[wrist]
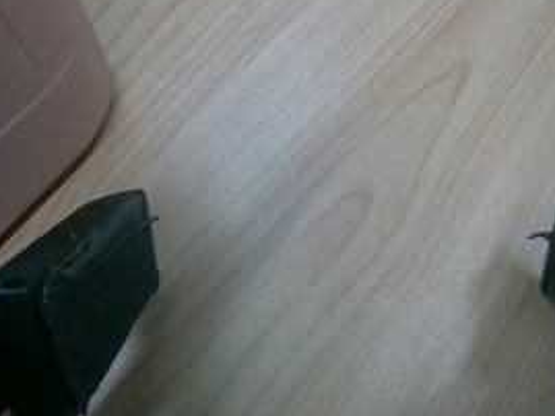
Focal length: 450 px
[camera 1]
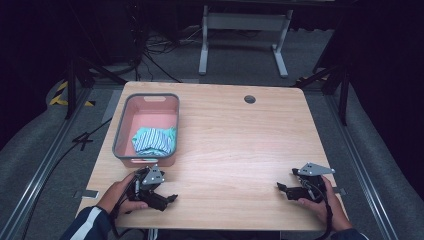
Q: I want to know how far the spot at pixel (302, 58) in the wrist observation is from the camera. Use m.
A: about 0.13 m
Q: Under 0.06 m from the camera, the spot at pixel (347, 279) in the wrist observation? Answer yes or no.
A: no
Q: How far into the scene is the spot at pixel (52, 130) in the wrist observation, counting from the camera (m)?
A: about 0.10 m
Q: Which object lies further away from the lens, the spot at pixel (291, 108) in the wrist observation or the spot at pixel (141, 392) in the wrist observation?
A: the spot at pixel (291, 108) in the wrist observation
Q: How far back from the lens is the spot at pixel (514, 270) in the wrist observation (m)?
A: about 0.10 m
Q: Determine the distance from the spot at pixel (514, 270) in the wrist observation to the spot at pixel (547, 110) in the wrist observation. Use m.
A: about 0.05 m
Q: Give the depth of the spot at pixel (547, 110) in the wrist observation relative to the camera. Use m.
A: about 0.11 m
